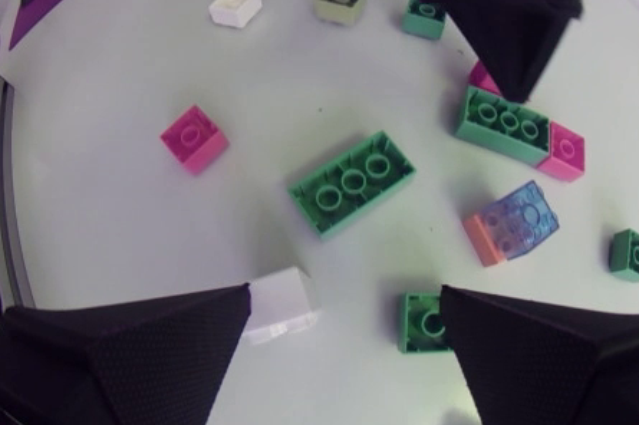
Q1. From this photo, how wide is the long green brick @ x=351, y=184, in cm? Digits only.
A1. 3.3

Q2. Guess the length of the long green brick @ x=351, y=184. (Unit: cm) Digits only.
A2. 6.4

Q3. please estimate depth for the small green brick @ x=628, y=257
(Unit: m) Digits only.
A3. 0.167

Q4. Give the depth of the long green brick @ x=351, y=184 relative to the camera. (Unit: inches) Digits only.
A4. 7.1

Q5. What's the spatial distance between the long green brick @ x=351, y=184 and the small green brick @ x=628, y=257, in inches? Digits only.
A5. 8.0

